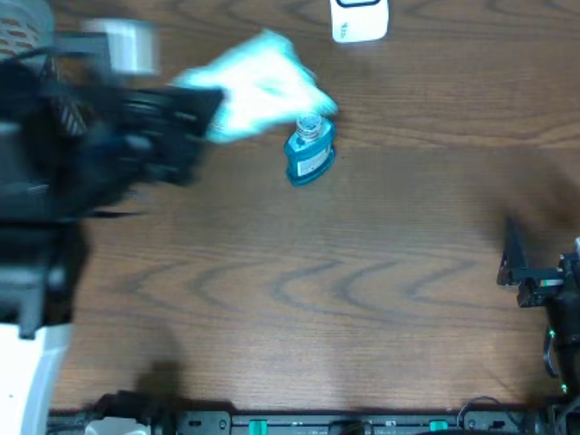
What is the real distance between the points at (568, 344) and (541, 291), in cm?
6.4
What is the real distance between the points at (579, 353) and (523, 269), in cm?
10.5
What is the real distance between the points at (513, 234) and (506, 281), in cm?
5.7
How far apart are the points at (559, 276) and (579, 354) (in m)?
0.09
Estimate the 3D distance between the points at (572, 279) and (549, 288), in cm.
2.7
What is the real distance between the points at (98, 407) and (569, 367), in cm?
50.7
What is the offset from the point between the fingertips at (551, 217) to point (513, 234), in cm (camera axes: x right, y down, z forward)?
-5.3, 1.8, -2.4
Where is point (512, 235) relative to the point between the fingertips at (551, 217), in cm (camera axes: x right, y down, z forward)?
-5.5, 2.0, -2.6
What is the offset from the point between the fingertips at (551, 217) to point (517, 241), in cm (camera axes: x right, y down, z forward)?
-5.0, 2.5, -3.3
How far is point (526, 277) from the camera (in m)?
0.71
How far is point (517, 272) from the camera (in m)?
0.70
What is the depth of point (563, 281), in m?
0.69
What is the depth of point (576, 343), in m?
0.68
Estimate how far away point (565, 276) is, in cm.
69.7
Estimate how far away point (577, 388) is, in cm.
66.0
